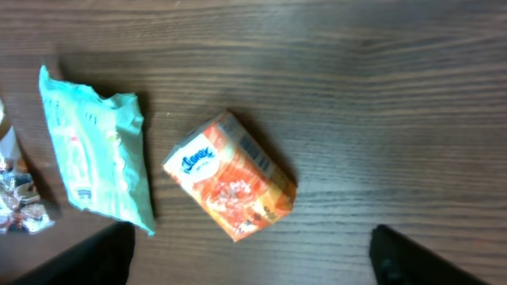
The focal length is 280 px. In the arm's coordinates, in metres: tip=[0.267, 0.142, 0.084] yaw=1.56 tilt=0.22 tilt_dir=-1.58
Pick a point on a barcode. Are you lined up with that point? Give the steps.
Barcode: pixel (249, 145)
Spot straight below the gripper: (286, 131)
Error right in the image: about -0.021 m
Error up in the image: about -0.005 m
Image right, in the arm's axes = (cos(yaw), sin(yaw)) = (cos(1.56), sin(1.56)) = (0.011, 1.000)
Image up, in the arm's axes = (-sin(yaw), cos(yaw)) = (-1.000, 0.011)
Move = error right * image right + error up * image up = -0.021 * (0.011, 1.000) + (-0.005) * (-1.000, 0.011) = (0.005, -0.021) m
Target = tip + move = (0.267, 0.142) + (0.005, -0.021) = (0.272, 0.121) m
Distance to move = sqrt(0.005^2 + (-0.021)^2) = 0.022 m
Lined up (within 0.02 m)? 0.022 >= 0.02, so no
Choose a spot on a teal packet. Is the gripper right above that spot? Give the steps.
Teal packet: pixel (94, 123)
Spot straight below the gripper: (286, 131)
Error right in the image: about -0.117 m
Error up in the image: about 0.006 m
Image right, in the arm's axes = (cos(yaw), sin(yaw)) = (cos(1.56), sin(1.56)) = (0.011, 1.000)
Image up, in the arm's axes = (-sin(yaw), cos(yaw)) = (-1.000, 0.011)
Move = error right * image right + error up * image up = -0.117 * (0.011, 1.000) + 0.006 * (-1.000, 0.011) = (-0.007, -0.117) m
Target = tip + move = (0.267, 0.142) + (-0.007, -0.117) = (0.260, 0.025) m
Distance to move = sqrt((-0.007)^2 + (-0.117)^2) = 0.117 m
Lined up (within 0.02 m)? 0.117 >= 0.02, so no
